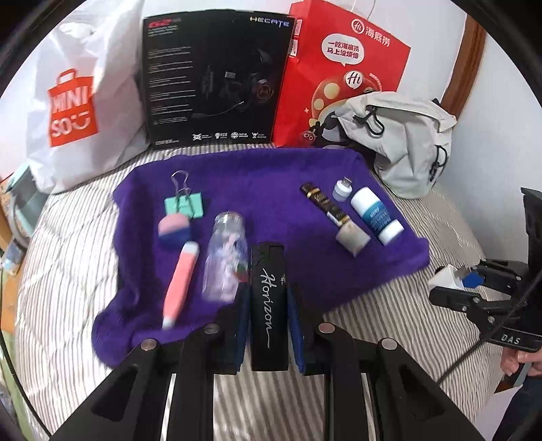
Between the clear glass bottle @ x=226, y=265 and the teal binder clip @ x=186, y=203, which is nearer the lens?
The clear glass bottle
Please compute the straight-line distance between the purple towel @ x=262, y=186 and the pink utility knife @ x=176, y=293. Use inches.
Around 6.8 inches
